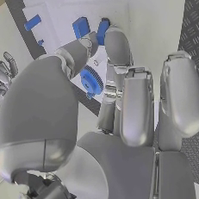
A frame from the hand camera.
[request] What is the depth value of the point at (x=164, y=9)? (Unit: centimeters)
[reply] 7.6 centimeters, roughly.
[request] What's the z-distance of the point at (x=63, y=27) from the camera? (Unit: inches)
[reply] About 7.3 inches.
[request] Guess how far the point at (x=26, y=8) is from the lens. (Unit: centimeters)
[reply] Somewhere near 23.0 centimeters.
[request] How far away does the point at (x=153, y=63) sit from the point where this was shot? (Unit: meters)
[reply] Somewhere near 0.119 meters.
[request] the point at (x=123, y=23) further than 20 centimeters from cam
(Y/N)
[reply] N
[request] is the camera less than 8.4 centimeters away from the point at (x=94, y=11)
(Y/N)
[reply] N
